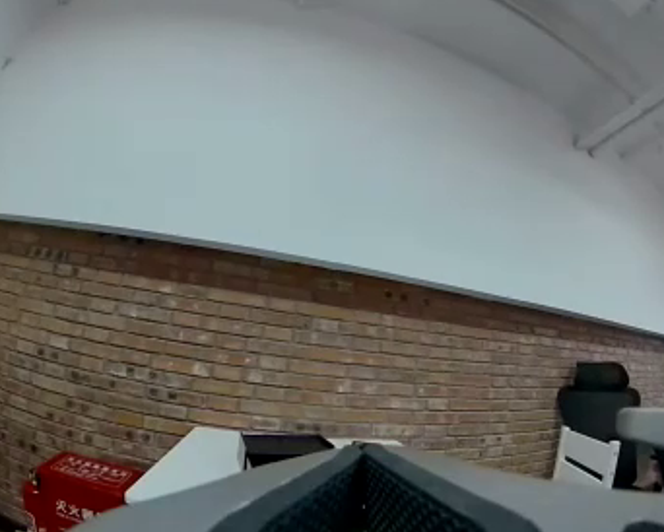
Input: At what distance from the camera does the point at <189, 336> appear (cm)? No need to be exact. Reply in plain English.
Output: From the lens, the point at <189, 336> is about 104 centimetres away.
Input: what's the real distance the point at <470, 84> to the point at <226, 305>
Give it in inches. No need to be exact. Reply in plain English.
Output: Measured point to point, the point at <470, 84> and the point at <226, 305> are 76 inches apart.
